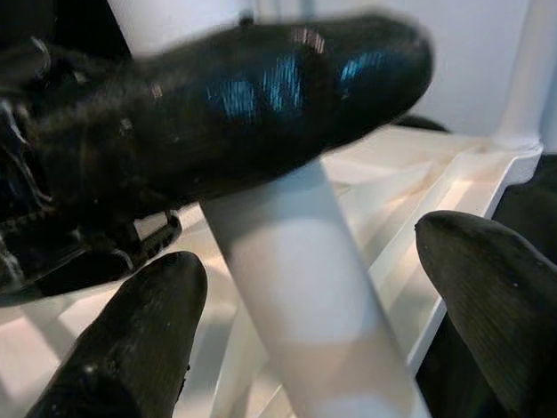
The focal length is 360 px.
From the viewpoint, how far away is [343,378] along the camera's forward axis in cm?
8.8

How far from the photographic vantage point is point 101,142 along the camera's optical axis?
0.064 meters

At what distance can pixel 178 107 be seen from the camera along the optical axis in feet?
0.201

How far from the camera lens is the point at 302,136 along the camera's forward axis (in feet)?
0.214

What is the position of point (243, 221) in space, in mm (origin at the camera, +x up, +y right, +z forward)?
(-3, -8, 80)

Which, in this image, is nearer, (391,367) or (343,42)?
(343,42)

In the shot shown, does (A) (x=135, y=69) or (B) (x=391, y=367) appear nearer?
(A) (x=135, y=69)

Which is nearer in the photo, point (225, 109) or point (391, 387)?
point (225, 109)

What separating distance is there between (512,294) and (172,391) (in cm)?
6.8

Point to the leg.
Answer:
(302, 307)

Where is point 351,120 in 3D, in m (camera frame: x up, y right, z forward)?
(0.017, 0.014, 0.068)

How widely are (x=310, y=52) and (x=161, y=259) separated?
0.061 meters

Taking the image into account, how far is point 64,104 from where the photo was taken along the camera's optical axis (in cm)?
6.5

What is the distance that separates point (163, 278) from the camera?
3.13 inches

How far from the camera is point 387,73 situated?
0.212 feet

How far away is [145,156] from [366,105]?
0.041m

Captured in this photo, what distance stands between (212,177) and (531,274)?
0.200ft

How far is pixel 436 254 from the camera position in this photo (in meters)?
0.091
